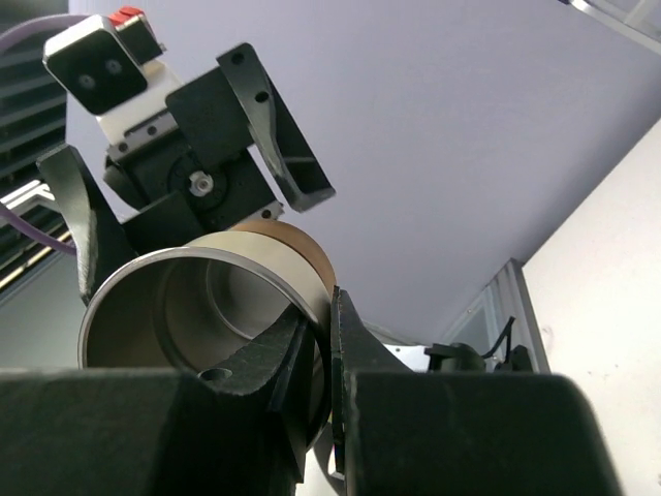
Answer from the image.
* **the surface at [19, 64] depth:** 2176 mm
* **camera depth of the surface at [282, 110]:** 236 mm
* **range the surface at [548, 141] to the surface at [207, 122]:** 556 mm
